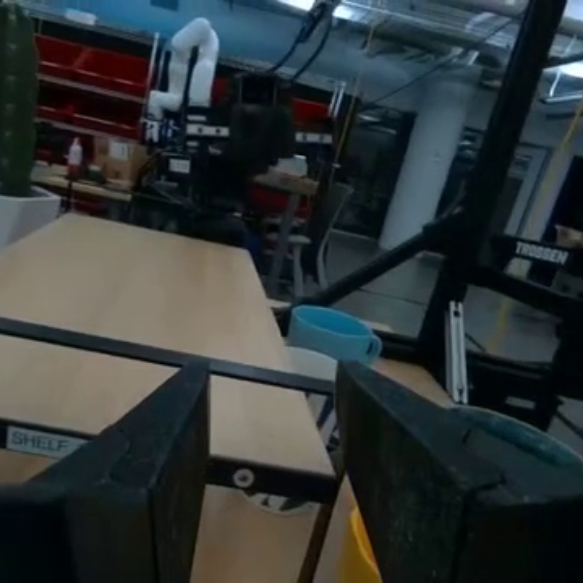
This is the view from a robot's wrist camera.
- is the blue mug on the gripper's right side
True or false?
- True.
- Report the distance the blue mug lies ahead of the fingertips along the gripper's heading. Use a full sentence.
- The forward distance from the fingertips along the gripper's axis to the blue mug is 0.374 m.
